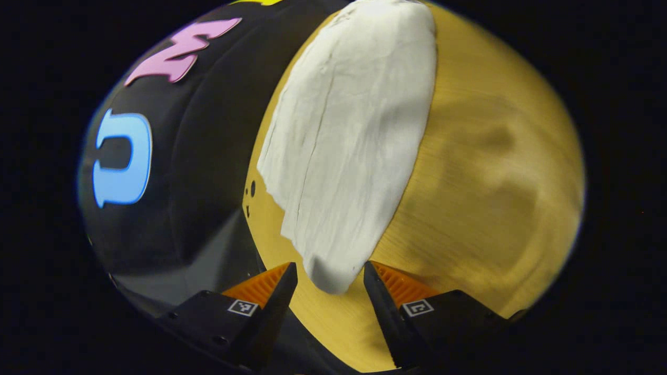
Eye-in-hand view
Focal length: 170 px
### please estimate depth for the surface at [306, 251]
Report lengths in cm. Return JSON.
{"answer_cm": 21.1}

### Can you tell how far the surface at [219, 267] is from the camera? Report lengths in cm. Return JSON.
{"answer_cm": 47.4}

### Report the depth value at the surface at [421, 165]. Report lengths in cm. Return JSON.
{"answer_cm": 11.2}

### Range to the surface at [284, 253]? Report lengths in cm. Return JSON.
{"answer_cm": 27.0}

